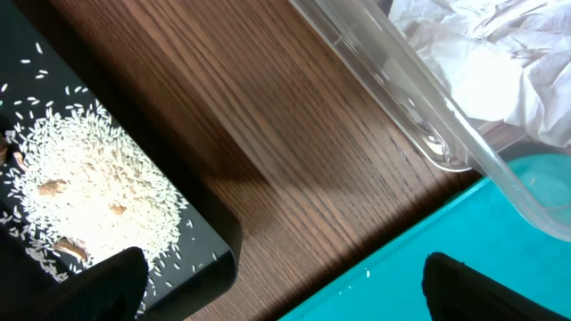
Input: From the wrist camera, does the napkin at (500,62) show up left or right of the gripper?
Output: Right.
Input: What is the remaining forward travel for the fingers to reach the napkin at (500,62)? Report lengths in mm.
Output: 110 millimetres.
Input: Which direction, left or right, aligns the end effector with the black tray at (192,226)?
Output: Left.
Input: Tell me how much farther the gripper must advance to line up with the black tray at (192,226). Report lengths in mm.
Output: 108 millimetres.
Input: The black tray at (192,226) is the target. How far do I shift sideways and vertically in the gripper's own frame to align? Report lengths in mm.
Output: Left by 73 millimetres / down by 72 millimetres.
